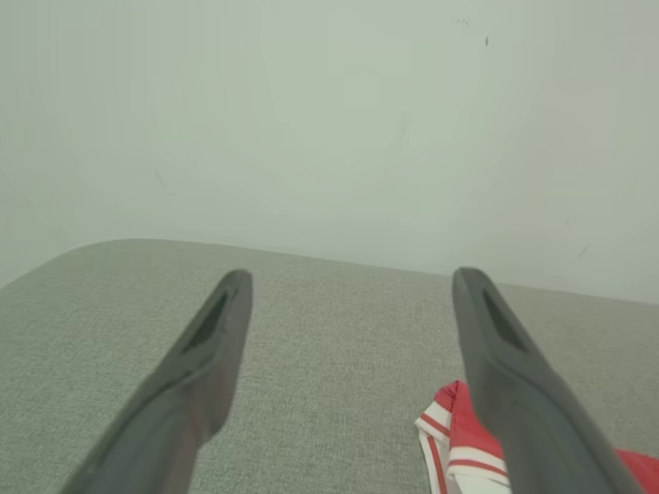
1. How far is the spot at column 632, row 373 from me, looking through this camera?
Approximately 37 cm.
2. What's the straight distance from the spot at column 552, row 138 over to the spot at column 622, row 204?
Close to 14 cm.
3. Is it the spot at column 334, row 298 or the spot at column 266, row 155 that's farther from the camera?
The spot at column 266, row 155.
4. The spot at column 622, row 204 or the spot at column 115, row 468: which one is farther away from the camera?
My answer is the spot at column 622, row 204.
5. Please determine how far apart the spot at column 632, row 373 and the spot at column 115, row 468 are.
It's about 41 cm.
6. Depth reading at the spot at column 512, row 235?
That's 69 cm.
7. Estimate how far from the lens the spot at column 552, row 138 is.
About 64 cm from the camera.
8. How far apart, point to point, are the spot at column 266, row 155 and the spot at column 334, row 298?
My estimate is 30 cm.
